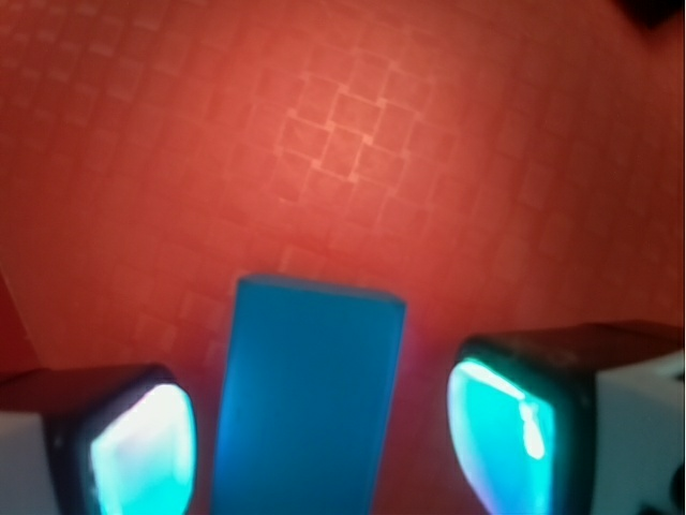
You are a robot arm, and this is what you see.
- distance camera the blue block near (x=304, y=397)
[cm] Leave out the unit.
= 6.8
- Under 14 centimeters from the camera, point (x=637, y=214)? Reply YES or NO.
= YES
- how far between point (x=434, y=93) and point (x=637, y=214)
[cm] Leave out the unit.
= 6.1
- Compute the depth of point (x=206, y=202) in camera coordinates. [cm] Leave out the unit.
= 8.5
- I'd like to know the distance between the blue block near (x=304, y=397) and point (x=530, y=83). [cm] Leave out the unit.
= 9.1
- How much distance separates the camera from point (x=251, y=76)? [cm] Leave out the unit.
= 8.4
